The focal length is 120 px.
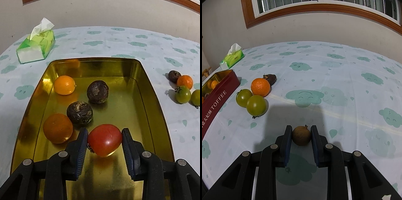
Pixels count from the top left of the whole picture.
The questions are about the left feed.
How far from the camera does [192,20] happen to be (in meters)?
0.557

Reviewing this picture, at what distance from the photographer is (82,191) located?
0.118 m

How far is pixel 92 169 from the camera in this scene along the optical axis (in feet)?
0.454

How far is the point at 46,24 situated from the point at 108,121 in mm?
369

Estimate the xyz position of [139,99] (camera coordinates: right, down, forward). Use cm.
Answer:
(7.4, -0.2, 21.7)

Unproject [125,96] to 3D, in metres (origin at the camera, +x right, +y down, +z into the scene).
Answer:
(0.048, -0.007, 0.222)

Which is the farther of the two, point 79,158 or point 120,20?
point 120,20

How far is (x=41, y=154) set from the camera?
0.147 metres

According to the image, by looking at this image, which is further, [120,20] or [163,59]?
[120,20]

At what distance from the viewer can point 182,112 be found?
0.195 metres

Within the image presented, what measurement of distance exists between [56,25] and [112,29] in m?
0.456

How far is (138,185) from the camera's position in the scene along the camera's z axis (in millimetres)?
121

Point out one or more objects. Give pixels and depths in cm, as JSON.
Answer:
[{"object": "red tomato", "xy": [104, 139], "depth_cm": 9.9}, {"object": "green tissue pack", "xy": [37, 49], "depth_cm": 29.3}, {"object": "gold tin tray", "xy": [152, 92], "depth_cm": 16.3}]

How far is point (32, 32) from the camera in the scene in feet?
1.001

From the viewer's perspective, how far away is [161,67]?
0.291 m

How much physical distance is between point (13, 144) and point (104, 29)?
55.4 centimetres

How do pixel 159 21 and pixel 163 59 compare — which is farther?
pixel 159 21

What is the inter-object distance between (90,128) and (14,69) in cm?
30.6
